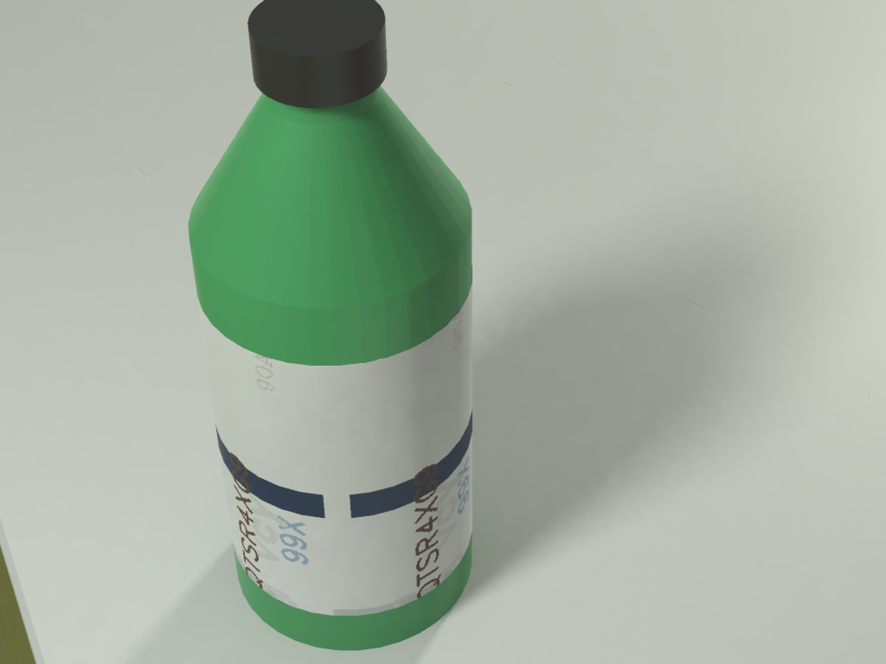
Q: Distance of the spot at pixel column 169, row 523 relative to the bottle seen at column 338, row 339? (Unit: cm) Reply in plain English.
A: Estimated: 13.6 centimeters.
Q: Kindly provide the distance between the spot at pixel column 67, row 475 and the spot at pixel column 244, row 220. (Unit: cm) Reply in plain English.
A: My estimate is 16.2 centimeters.
Q: How far does the bottle seen at column 338, row 339 lie from the point of view of this shot? (Unit: cm) Reply in plain English.
A: Around 37.5 centimeters.
Q: Check which of the spot at pixel column 412, row 244 and the spot at pixel column 67, row 475 is farther from the camera. Reply in plain English.
A: The spot at pixel column 67, row 475 is further away.
Q: Range to the spot at pixel column 514, row 649? (Unit: cm) Reply in plain English.
A: 45.0 centimeters, roughly.
Q: please estimate depth for the spot at pixel column 80, row 481
(Unit: cm) Reply in plain English.
A: Around 49.9 centimeters.
Q: What distance separates the spot at pixel column 244, row 220 from the camera? (Unit: cm) Reply in plain English.
A: Maybe 37.2 centimeters.
